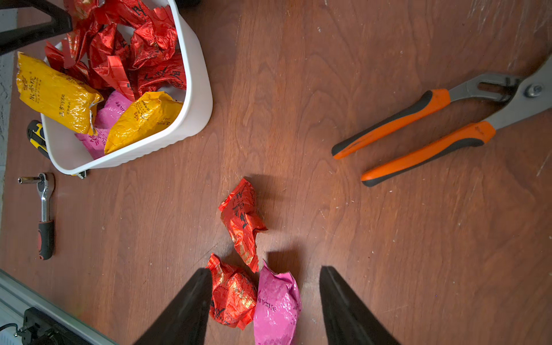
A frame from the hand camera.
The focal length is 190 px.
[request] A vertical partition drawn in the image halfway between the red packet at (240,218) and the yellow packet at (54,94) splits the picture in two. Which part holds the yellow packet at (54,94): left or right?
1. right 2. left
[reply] 2.
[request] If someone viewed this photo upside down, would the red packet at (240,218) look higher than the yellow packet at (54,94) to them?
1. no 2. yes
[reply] 2.
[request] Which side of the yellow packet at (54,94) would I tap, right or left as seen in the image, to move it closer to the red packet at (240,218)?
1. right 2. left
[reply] 2.
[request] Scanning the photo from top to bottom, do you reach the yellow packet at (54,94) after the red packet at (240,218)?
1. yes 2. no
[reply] 2.
